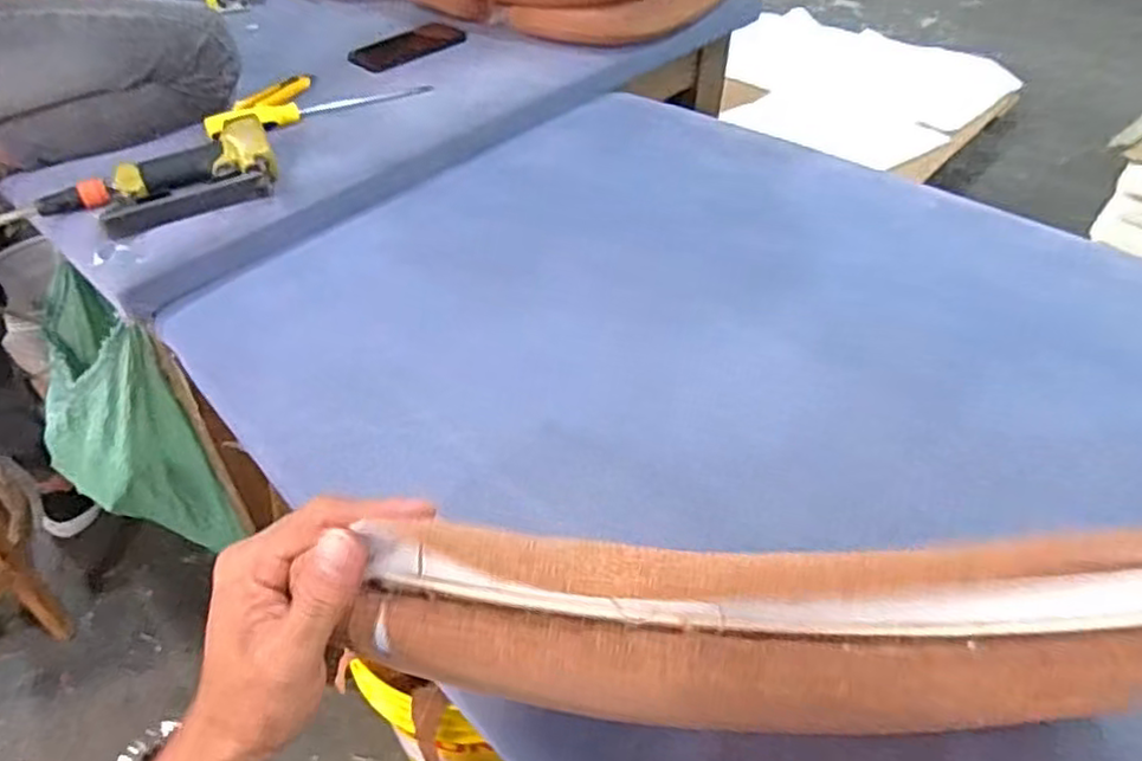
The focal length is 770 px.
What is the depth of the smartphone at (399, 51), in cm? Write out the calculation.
Edge pixels: (354, 65), (459, 28)
Real size across the line of sight ≈ 16.0 cm
Size in the image = sqrt((459 - 354)^2 + (65 - 28)^2) = 111 px
Depth = focal length * real size / size in the image = 770 * 16.0 / 111 = 111.0 cm
